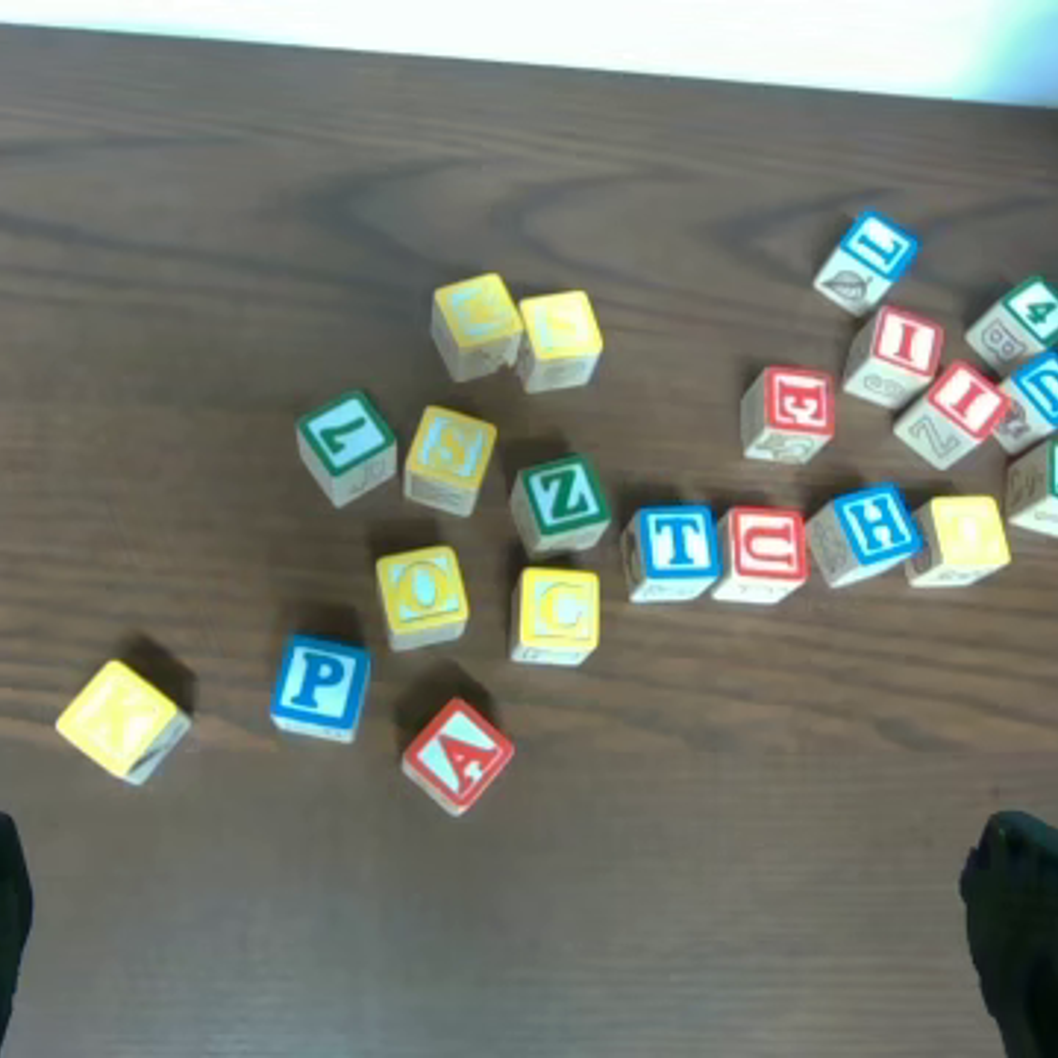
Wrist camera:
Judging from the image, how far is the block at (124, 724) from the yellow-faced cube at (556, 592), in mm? 161
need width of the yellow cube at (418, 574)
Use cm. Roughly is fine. 3
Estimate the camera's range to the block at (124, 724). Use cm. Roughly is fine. 33
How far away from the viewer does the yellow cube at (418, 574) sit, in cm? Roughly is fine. 36
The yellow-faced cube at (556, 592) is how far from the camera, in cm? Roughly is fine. 36
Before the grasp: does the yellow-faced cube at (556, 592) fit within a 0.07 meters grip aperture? Yes
